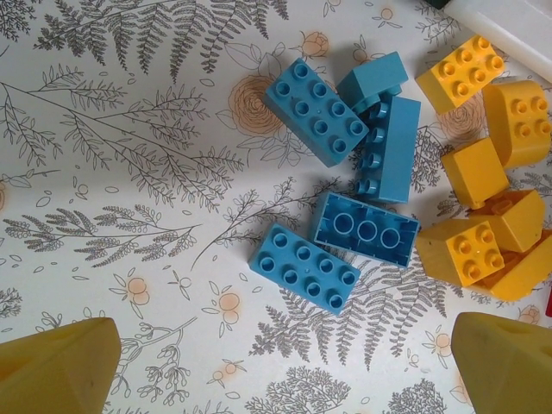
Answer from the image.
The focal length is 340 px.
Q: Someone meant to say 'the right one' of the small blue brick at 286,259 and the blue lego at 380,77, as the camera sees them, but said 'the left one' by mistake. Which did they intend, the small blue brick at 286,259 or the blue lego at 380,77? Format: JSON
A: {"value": "the blue lego"}
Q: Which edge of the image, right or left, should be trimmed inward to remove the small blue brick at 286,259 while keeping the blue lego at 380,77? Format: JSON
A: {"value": "left"}
